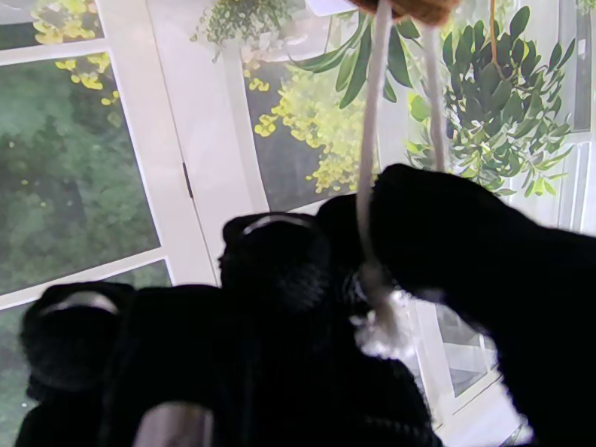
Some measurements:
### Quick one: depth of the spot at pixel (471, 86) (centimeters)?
59.7

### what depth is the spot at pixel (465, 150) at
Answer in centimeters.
62.0

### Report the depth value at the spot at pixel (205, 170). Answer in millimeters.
435

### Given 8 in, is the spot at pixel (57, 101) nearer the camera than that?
No

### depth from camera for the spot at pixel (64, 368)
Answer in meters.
0.073

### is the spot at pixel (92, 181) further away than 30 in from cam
No

